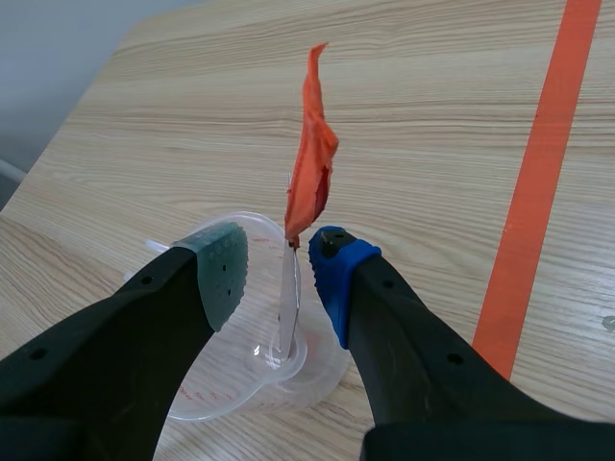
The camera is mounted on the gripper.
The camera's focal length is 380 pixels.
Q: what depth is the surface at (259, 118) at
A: 0.36 meters
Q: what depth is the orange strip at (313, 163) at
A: 0.06 meters
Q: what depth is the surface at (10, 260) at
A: 0.47 meters
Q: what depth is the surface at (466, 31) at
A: 0.29 meters
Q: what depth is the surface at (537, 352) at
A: 0.18 meters
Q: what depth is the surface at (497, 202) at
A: 0.22 meters
